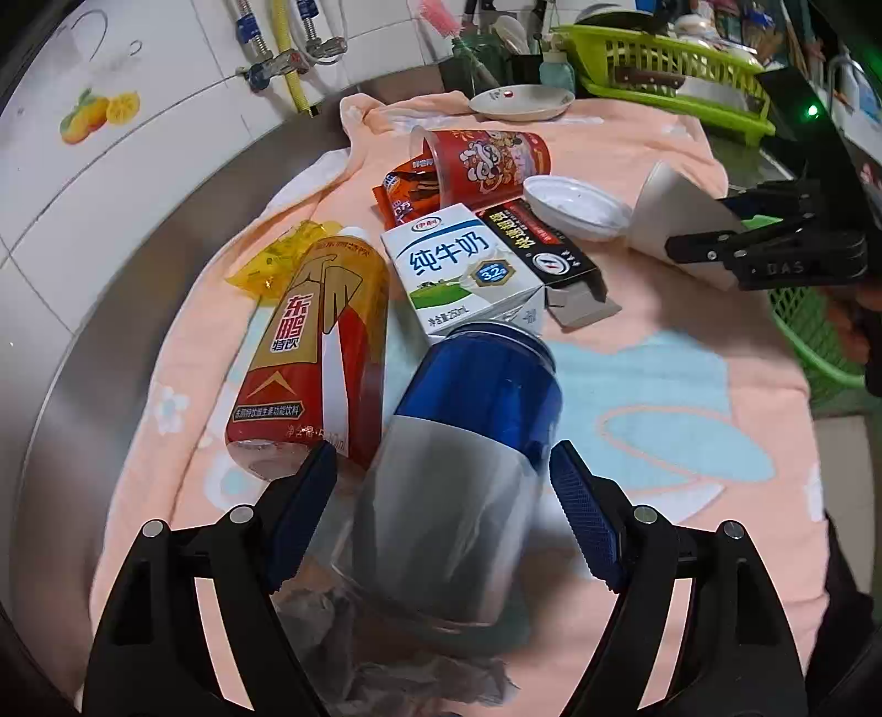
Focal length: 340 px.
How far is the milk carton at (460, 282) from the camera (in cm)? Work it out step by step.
True size ≈ 6.3 cm
Opposite edges: (412, 304), (520, 257)
Size in the image = √((520 − 412)² + (304 − 257)²) = 118 px
Distance from the camera = focal length × true size ÷ size in the image = 340 × 6.3 ÷ 118 = 18.2 cm
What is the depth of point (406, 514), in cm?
9.0
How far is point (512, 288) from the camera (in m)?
0.16
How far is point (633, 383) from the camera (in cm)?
16.4
